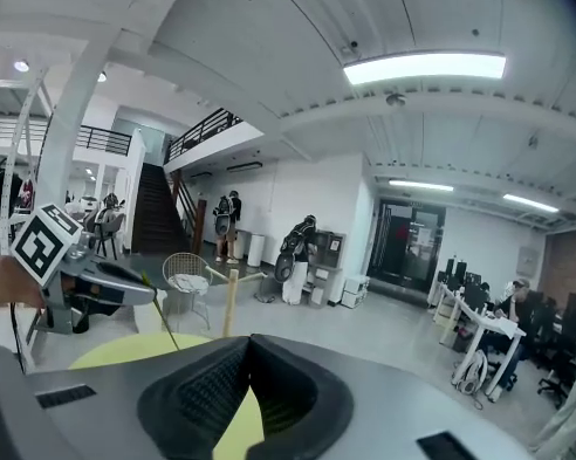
### Please compare pixel (279, 117) and pixel (191, 88) and say which is nearer to the camera.
pixel (191, 88)

### What distance separates pixel (338, 185) from the camera? Answer in m. Just the number.
3.33

### Camera distance of pixel (244, 273)? Answer in m. Just the number.
3.13

### Distance of pixel (299, 185) from the lens? Answer in m. Just the number.
3.77

### What's the as-the-crow-flies distance from pixel (191, 88) to pixel (299, 185)? Answer in m. Just the number.
2.64

### I need to know: is pixel (168, 129) over 20 metres from the camera? True or false?
False.

### What is the distance between pixel (279, 117) and pixel (184, 191), measured point to point? Answer in m. Just the number.
3.60

